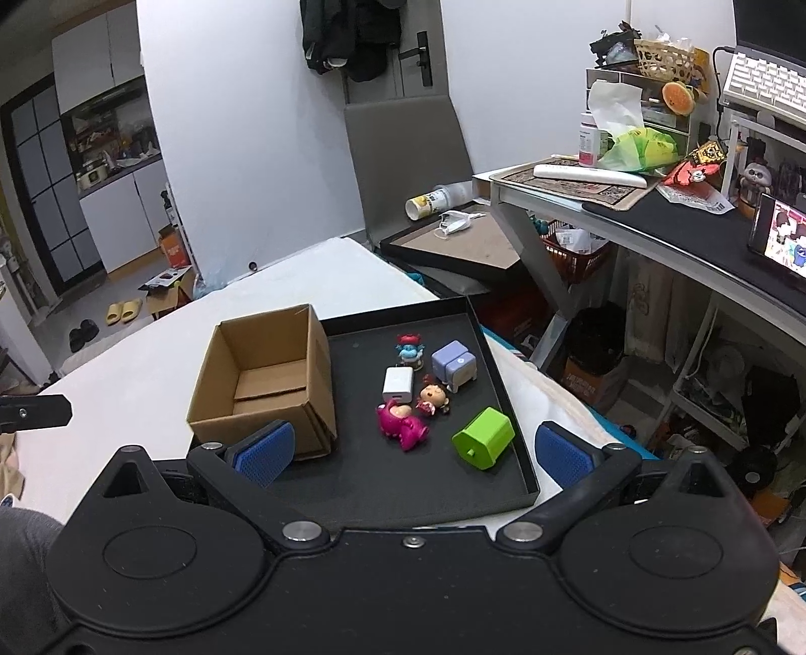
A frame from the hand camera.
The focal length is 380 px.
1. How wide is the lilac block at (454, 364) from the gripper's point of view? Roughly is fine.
Around 0.06 m
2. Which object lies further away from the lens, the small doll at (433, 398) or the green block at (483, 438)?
The small doll
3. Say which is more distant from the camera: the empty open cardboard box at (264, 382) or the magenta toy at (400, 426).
The empty open cardboard box
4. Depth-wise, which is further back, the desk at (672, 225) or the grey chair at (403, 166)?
The grey chair
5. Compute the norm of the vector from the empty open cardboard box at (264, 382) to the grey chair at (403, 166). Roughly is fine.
Around 0.76 m
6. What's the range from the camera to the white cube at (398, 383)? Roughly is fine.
Around 0.49 m
